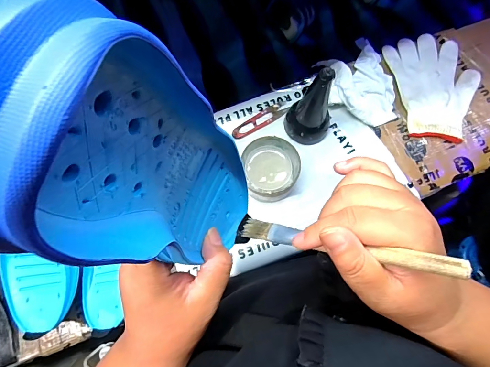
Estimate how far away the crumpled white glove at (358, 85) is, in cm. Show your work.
Edges: (335, 59), (374, 126)
Real size ≈ 12.7 cm
Size in the image = sqrt((374 - 335)^2 + (126 - 59)^2) = 78 px
Focal length ≈ 310 px
Depth = focal length * real size / size in the image = 310 * 12.7 / 78 = 50.5 cm
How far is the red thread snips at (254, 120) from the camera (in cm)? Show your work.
Edges: (235, 139), (290, 106)
Real size ≈ 10.2 cm
Size in the image = sqrt((290 - 235)^2 + (139 - 106)^2) = 64 px
Depth = focal length * real size / size in the image = 310 * 10.2 / 64 = 49.4 cm
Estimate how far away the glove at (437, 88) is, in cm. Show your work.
Edges: (429, 34), (429, 136)
Real size ≈ 16.9 cm
Size in the image = 136 - 34 = 102 px
Depth = focal length * real size / size in the image = 310 * 16.9 / 102 = 51.4 cm
